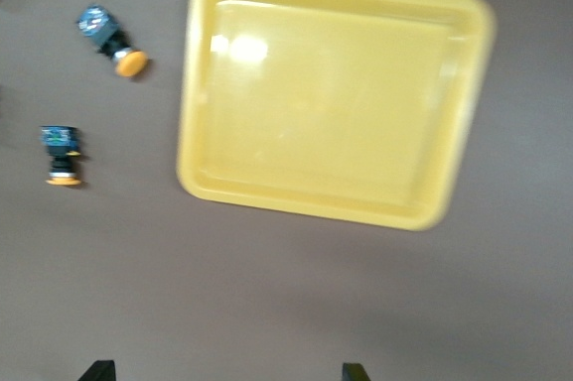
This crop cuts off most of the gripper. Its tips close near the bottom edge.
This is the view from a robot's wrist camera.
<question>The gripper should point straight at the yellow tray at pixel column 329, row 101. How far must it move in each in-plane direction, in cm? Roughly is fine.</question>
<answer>right by 10 cm; up by 18 cm</answer>
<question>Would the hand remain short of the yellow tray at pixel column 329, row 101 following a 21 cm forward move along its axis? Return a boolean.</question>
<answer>true</answer>
